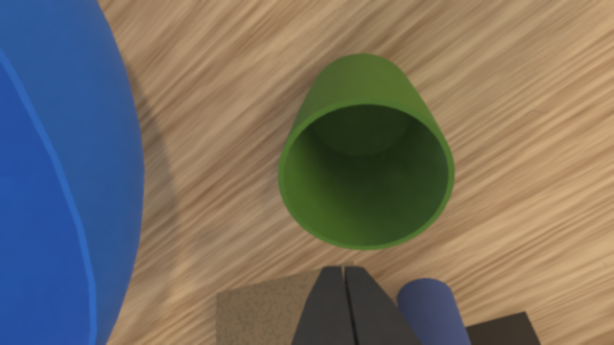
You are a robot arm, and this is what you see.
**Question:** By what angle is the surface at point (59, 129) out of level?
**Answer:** 87 degrees

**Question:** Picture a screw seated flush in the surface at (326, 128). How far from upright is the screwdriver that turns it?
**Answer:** 0 degrees

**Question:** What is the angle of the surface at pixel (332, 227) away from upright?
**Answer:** 1 degree

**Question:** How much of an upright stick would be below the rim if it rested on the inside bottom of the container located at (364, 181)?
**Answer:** 6.3 centimetres

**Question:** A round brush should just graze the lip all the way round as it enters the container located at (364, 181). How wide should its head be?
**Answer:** 5.1 centimetres

